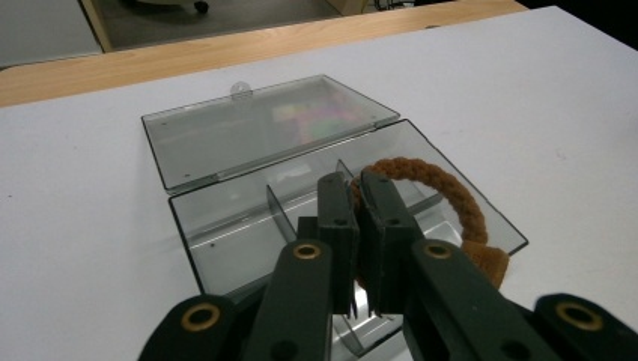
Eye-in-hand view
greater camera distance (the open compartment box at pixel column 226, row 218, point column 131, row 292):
open compartment box at pixel column 226, row 218
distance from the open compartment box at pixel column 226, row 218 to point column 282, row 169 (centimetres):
5.3
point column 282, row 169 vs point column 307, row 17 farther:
point column 307, row 17
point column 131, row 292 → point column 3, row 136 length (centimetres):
17.7
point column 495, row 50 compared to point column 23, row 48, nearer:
point column 495, row 50
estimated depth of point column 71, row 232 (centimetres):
21.2
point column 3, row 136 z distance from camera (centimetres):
25.2
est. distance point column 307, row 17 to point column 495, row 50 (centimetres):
141.8
